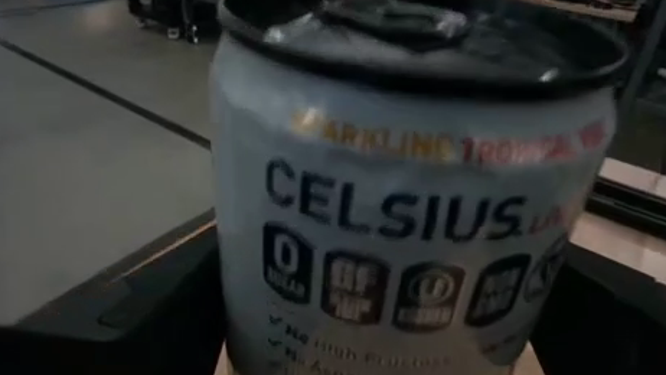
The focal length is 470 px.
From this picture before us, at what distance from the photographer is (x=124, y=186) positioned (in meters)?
2.066

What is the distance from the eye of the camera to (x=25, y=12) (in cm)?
415.4

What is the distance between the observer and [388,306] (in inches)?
2.69

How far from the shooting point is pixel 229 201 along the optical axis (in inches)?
2.87

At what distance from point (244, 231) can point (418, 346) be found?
32mm

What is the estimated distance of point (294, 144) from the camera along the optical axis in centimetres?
6.1

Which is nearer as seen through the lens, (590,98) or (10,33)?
(590,98)

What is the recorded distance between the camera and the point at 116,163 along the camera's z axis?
221.9 cm

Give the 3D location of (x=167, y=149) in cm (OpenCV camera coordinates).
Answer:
(-83.1, -19.4, 235.4)

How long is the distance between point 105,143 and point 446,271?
2.592 meters

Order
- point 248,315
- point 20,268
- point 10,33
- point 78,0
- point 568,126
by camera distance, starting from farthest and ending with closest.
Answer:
point 78,0 → point 10,33 → point 20,268 → point 248,315 → point 568,126

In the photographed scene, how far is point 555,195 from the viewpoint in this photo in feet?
0.207

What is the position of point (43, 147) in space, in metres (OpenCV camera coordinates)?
(-1.417, -0.195, 2.285)

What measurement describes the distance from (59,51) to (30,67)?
0.331m

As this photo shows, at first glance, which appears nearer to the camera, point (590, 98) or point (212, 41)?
point (590, 98)

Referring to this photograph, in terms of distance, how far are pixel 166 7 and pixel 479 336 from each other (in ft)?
13.759

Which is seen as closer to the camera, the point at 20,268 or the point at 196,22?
the point at 20,268

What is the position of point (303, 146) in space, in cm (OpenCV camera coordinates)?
(-0.4, -0.5, 6.0)

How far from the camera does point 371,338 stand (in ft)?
0.235

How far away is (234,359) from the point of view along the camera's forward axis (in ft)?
0.299

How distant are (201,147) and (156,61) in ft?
4.451

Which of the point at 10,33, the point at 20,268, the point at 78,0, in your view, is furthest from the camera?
the point at 78,0

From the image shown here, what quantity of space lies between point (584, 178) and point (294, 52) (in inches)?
1.72
